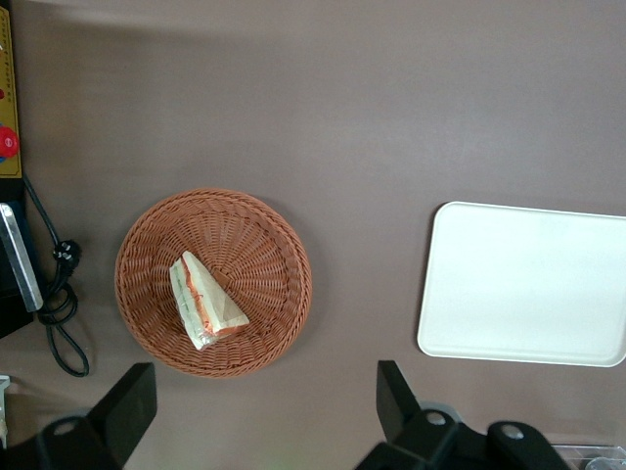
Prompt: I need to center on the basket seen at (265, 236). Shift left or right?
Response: Left.

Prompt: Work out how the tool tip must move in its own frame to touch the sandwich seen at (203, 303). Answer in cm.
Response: Left by 14.0 cm; down by 9.4 cm; forward by 35.1 cm.

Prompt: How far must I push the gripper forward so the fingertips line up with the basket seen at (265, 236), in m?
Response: Approx. 0.434 m.

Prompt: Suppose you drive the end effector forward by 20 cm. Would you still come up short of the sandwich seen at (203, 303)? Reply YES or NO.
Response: YES.

